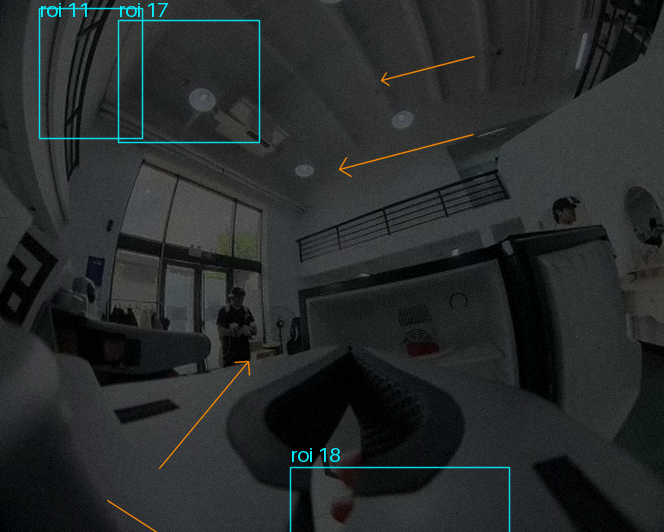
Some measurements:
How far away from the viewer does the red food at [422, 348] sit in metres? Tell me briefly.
Somewhere near 0.4 m.
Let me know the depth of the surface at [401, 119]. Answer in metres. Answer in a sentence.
It's 3.4 m away.
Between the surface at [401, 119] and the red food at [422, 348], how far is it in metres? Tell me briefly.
Somewhere around 4.7 m.
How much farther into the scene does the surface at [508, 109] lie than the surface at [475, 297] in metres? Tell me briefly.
Looks like 2.3 m.
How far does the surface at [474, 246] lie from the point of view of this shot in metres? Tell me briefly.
About 3.9 m from the camera.
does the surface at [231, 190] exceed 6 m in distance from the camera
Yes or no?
no
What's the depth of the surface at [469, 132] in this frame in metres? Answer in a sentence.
That's 3.4 m.
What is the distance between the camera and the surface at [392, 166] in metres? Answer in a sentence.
That's 4.5 m.
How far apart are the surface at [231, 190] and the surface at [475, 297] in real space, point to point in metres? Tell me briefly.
About 5.2 m apart.
